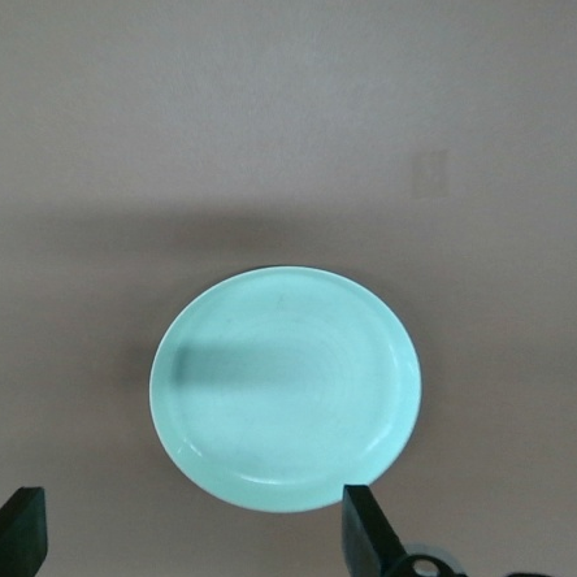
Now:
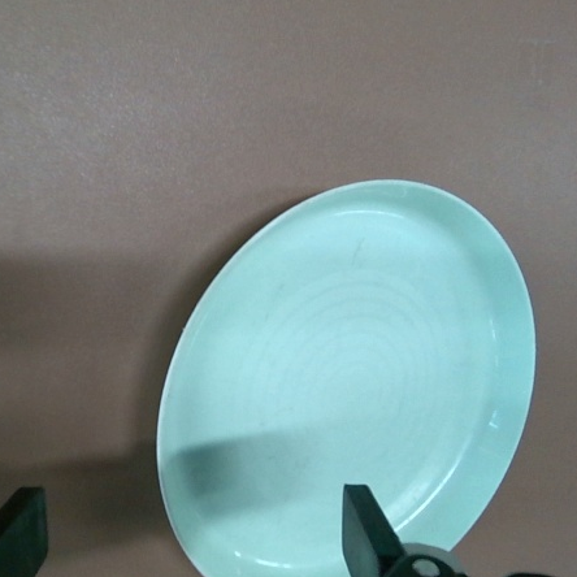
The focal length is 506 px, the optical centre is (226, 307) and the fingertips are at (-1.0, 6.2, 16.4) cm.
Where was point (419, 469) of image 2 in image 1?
[342, 439]
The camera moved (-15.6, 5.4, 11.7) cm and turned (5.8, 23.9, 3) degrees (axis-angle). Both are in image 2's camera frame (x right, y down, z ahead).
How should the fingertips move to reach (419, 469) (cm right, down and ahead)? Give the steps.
In image 1: (342, 439)
Lens distortion: small
Without the rotation = (342, 439) rotated by (-5.8, -23.9, -3) degrees = (136, 494)
Shift in x = 136 - 419 = -283 px
Pixels from centre = 136 - 226 = -90 px
Depth = (focal length · move right - pixels from centre · move ahead) / shift = (506 · (-15.6) - (-90) · 11.7) / (-283) = (-7893.6 - (-1053)) / (-283) = -6840.6 / (-283) = 24.2 cm
Right of the camera ≈ 9.3 cm
Down from the camera ≈ 7.9 cm
Offset = (right, down, depth) - fingertips = (9.3, 7.9, 24.2) - (-1.0, 6.2, 16.4) = (10.3, 1.7, 7.8) cm
If I closed now, would that point be between the fingertips? no
